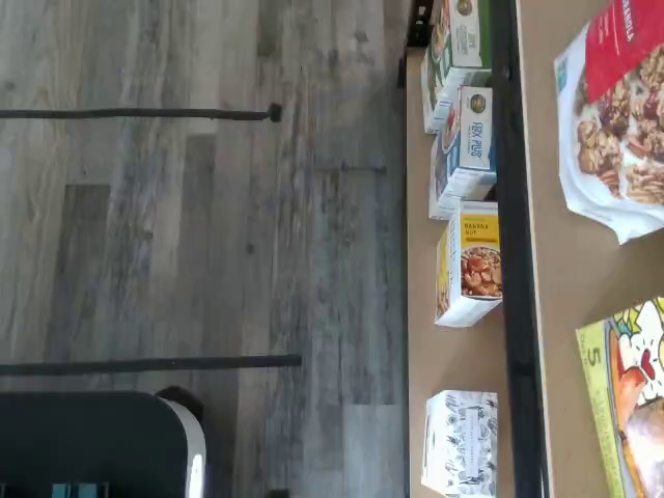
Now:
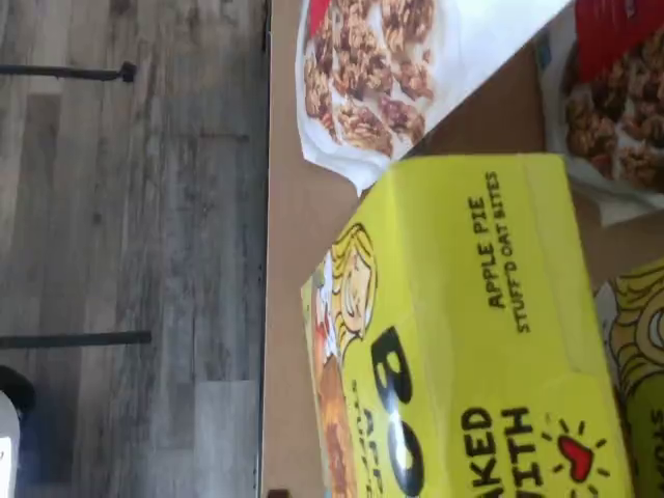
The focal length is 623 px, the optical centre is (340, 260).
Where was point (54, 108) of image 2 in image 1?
[210, 148]
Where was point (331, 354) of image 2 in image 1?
[657, 396]
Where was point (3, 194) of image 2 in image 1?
[167, 227]
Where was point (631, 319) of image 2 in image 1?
out of view
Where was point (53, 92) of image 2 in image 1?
[209, 133]
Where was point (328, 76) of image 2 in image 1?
[619, 139]
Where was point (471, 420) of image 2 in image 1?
out of view
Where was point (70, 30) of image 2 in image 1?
[222, 75]
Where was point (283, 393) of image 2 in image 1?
[566, 429]
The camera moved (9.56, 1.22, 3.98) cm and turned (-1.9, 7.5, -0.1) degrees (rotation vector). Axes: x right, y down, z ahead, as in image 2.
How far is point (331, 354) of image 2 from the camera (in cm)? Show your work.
In image 1: (657, 396)
Lens distortion: small
Corrected for the turn = (657, 396) rotated by (1.9, -7.5, 0.1) degrees = (558, 368)
Disparity in x = 558 - 331 = 227 px
Pixels from centre = 558 - 340 = 218 px
Depth = (focal length · move right - pixels from centre · move ahead) / disparity = (623 · 9.56 - 218 · 3.98) / 227 = (5955.88 - 867.64) / 227 = 5088.24 / 227 = 22.4 cm
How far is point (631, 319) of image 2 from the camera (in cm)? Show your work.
In image 1: out of view, so can't triangulate
Depth by eye ≈ 22.6 cm
